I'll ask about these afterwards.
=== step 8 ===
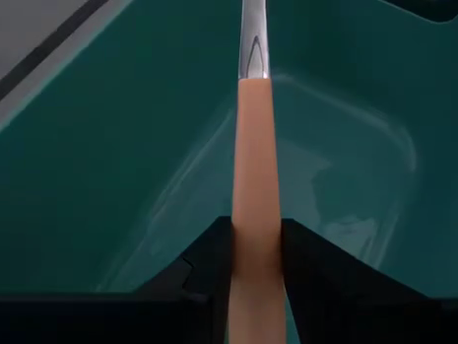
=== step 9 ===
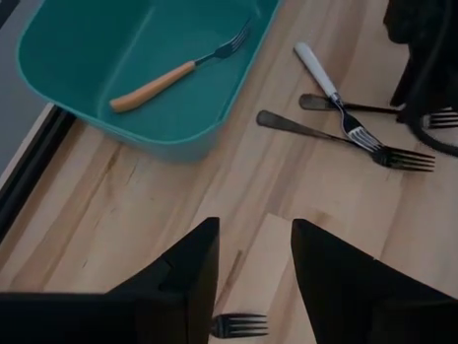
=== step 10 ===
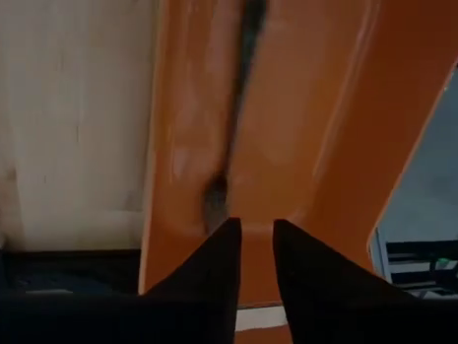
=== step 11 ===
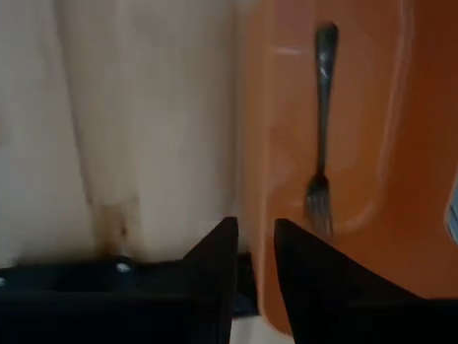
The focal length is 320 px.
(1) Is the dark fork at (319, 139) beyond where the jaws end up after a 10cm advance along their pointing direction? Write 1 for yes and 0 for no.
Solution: 1
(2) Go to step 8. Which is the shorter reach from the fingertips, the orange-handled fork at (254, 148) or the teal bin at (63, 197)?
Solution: The orange-handled fork is the closer one.
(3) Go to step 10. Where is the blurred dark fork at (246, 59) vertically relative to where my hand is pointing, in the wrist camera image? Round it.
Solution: Should be 6cm up.
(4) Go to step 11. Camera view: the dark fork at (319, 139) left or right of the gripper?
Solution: Confirmed: right.
